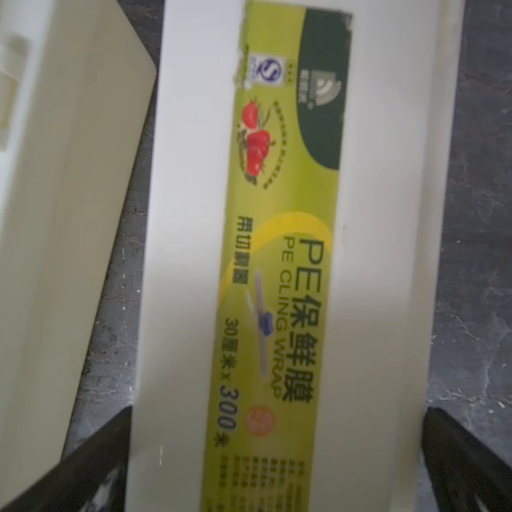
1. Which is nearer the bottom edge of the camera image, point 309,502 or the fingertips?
Point 309,502.
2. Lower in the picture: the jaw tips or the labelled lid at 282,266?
The jaw tips.
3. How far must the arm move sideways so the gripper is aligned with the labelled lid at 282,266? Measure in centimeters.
Left by 0.3 cm.
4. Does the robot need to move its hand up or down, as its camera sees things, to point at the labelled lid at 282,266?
Up.
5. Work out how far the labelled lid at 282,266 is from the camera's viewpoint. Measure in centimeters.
8.1 cm.
